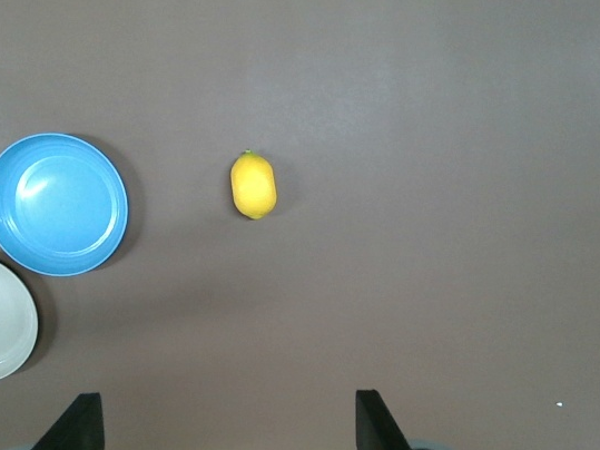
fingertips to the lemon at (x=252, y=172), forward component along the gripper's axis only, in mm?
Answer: Looks like 408 mm.
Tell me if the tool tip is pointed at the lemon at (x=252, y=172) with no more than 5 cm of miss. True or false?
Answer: false
